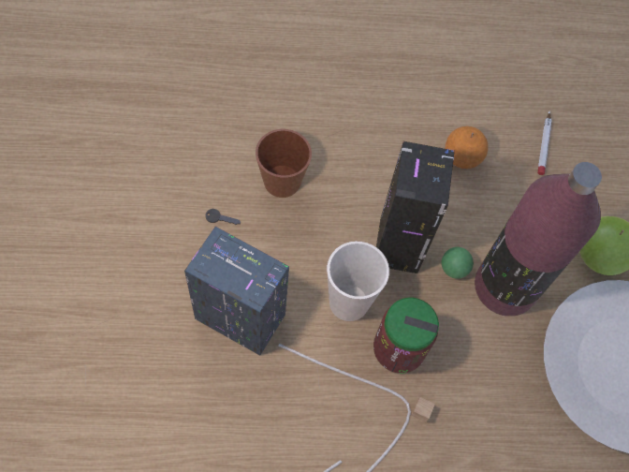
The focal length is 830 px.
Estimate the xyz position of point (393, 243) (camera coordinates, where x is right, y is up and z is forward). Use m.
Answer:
(0.100, -0.010, 1.051)

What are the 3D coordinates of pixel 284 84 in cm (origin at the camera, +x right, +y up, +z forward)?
(-4.5, 22.5, 123.8)

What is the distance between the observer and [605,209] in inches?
46.51

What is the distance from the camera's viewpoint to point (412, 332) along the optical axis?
0.975 metres

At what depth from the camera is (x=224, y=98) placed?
1.221m

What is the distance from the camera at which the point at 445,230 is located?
1.152 m

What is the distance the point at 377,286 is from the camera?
1.039 metres

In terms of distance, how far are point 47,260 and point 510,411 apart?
630 mm

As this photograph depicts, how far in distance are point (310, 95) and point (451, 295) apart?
0.365 meters

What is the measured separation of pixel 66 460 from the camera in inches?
39.19

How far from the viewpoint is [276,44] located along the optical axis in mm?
1268

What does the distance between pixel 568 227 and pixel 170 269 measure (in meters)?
0.516

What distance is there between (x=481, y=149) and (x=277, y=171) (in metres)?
0.287

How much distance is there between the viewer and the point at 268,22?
128.4 centimetres

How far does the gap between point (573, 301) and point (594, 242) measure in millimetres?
84

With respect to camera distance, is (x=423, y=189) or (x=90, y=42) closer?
(x=423, y=189)

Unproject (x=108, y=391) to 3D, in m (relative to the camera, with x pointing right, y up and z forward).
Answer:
(-0.253, -0.191, 1.032)

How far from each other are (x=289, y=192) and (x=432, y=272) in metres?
0.224

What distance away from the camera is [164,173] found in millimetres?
1163
